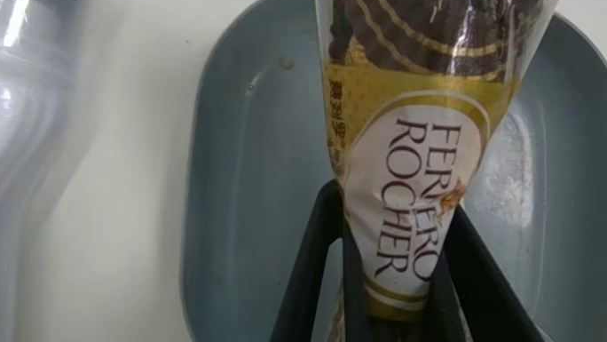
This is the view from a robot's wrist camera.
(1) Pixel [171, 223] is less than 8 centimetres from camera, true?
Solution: No
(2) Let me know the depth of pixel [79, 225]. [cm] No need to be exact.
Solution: 19 centimetres
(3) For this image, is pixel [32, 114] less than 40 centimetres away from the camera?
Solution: Yes
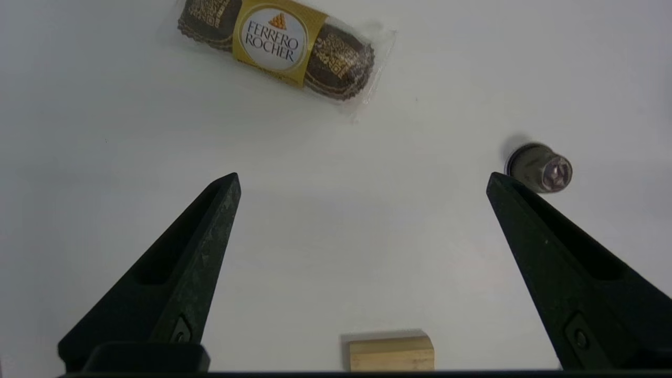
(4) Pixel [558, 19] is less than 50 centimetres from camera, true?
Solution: Yes
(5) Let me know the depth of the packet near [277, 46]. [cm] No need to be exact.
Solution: 18 centimetres
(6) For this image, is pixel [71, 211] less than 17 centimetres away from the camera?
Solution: No
